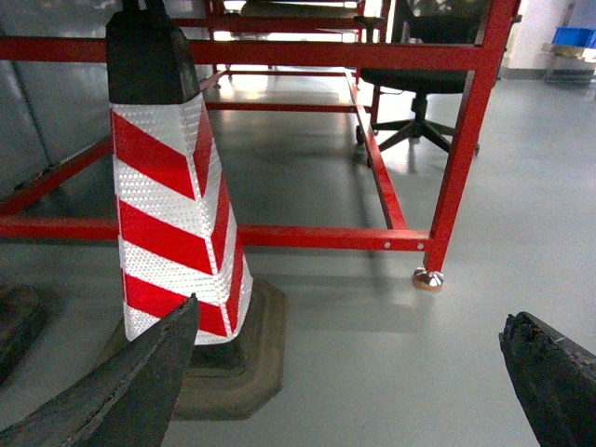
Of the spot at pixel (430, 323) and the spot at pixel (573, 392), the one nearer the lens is the spot at pixel (573, 392).
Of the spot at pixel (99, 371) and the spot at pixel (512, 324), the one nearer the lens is the spot at pixel (99, 371).
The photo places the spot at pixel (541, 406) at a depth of 8.4 centimeters.
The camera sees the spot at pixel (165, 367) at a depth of 8.4 centimeters.
